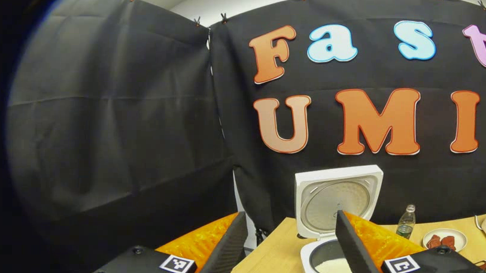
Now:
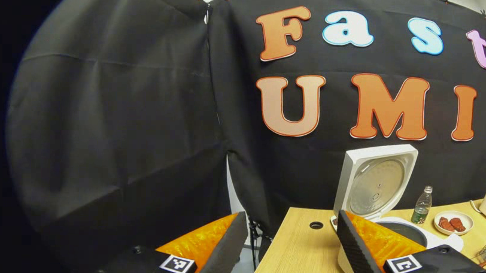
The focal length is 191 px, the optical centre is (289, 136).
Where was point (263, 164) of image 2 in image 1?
[266, 177]
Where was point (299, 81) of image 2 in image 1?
[288, 101]
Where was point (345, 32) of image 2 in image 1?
[328, 47]
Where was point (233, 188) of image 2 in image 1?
[239, 198]
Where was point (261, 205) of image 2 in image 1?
[266, 214]
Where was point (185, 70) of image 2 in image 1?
[188, 97]
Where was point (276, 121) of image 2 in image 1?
[272, 139]
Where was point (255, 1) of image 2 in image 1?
[247, 23]
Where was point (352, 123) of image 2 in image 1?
[339, 139]
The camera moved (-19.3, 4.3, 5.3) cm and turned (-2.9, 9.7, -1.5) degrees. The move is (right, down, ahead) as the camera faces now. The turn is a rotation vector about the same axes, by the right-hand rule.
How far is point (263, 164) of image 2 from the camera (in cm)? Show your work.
In image 1: (266, 177)
Lens distortion: too large to triangulate
Estimated depth ≈ 105.6 cm
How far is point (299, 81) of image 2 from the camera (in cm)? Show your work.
In image 1: (288, 101)
Lens distortion: too large to triangulate
Estimated depth ≈ 82.6 cm
